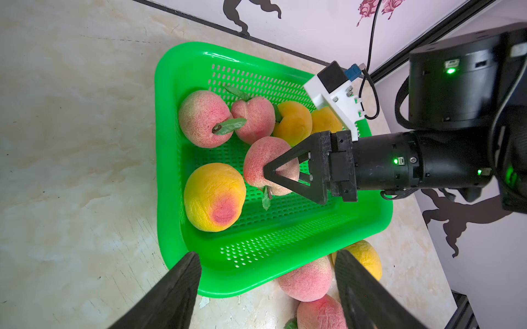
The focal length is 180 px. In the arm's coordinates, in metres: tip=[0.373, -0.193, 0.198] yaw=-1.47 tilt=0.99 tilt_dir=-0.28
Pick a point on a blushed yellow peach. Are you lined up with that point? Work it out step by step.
Blushed yellow peach: pixel (213, 196)
Where the gripper would land if lowered straight down: (205, 254)
Error right in the image ≈ -0.005 m (measured in the arm's xy plane; from this camera angle, the point appears right of the landing spot)
Error up in the image ≈ 0.054 m
Image right, in the arm's axes = (cos(yaw), sin(yaw)) = (cos(-1.47), sin(-1.47)) = (0.101, -0.995)
Image up, in the arm's axes = (-sin(yaw), cos(yaw)) = (0.995, 0.101)
Move = error right × image right + error up × image up = -0.005 × (0.101, -0.995) + 0.054 × (0.995, 0.101) = (0.053, 0.010) m
New position = tip + move = (0.373, -0.193) + (0.053, 0.010) = (0.426, -0.183) m
Length of the move = √(0.053² + 0.010²) = 0.054 m
Lined up (within 0.02 m)? 0.054 ≥ 0.02, so no
